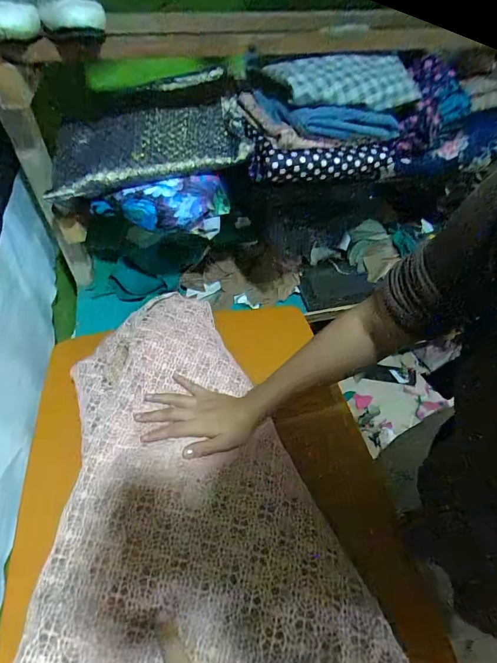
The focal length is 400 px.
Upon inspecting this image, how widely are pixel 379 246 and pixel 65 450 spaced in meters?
0.86

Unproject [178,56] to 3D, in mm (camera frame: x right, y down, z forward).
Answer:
(-110, -434, 625)

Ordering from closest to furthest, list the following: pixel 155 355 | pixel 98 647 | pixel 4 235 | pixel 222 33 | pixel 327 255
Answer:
1. pixel 98 647
2. pixel 155 355
3. pixel 222 33
4. pixel 4 235
5. pixel 327 255

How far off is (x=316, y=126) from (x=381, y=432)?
102.7cm

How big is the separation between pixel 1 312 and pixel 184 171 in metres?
0.39

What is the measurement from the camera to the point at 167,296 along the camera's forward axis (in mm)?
658

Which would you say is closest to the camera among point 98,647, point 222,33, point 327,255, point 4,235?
point 98,647

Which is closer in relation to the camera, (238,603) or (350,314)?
(238,603)

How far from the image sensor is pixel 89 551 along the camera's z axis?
417mm

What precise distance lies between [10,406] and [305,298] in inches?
24.16

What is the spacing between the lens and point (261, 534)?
0.42m

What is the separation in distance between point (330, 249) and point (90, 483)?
72.2cm

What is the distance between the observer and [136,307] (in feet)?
2.98

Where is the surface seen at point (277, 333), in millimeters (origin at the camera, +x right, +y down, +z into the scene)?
(61, 4, 841)

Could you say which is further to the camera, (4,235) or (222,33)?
(4,235)

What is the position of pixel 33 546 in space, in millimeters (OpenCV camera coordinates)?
(-432, 432, 795)

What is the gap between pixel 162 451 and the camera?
490mm

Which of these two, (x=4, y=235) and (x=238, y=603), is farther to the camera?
(x=4, y=235)

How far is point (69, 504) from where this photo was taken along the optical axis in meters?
0.45

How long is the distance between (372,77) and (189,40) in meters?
0.29

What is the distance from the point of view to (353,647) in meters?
0.36

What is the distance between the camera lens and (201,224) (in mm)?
712

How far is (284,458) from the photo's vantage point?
1.645 feet
